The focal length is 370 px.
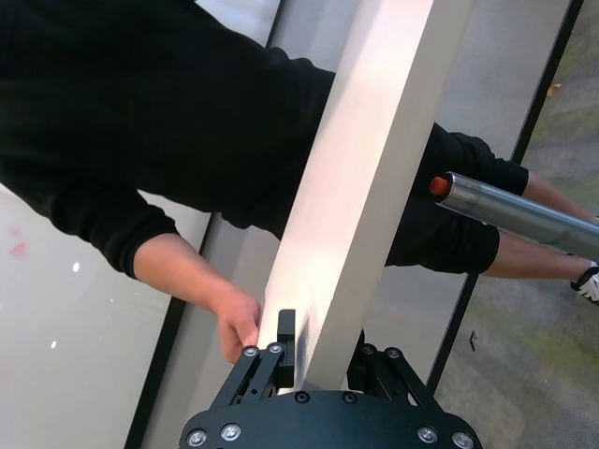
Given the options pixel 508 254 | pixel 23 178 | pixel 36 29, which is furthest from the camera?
pixel 508 254

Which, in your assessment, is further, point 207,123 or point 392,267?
point 392,267

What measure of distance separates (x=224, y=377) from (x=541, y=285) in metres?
1.08

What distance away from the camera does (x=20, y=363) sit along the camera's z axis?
121.2cm

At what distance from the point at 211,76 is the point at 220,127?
0.251 ft

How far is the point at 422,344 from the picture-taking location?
4.620ft

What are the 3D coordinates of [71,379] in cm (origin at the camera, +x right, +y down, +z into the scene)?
(-76.4, 51.6, 124.2)

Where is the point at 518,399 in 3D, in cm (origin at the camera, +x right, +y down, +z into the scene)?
(63.7, 48.9, 103.5)

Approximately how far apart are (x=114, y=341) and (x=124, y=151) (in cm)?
92.1

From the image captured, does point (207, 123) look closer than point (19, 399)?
Yes

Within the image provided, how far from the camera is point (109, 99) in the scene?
52.9 cm

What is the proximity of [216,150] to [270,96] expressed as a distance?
0.12 m

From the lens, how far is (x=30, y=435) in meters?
1.24

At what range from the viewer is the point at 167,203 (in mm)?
1221

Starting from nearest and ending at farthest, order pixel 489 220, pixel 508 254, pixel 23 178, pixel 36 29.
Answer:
1. pixel 489 220
2. pixel 36 29
3. pixel 23 178
4. pixel 508 254

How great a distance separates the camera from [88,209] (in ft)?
1.90

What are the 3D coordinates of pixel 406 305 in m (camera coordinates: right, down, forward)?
(0.420, 0.290, 1.381)

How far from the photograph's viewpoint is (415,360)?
141.2cm

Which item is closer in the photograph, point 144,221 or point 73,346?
point 144,221

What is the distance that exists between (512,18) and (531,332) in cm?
111.0

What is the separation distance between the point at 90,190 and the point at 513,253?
2.813 ft

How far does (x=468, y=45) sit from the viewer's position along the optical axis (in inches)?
51.83

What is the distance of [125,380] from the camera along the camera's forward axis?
1269 millimetres
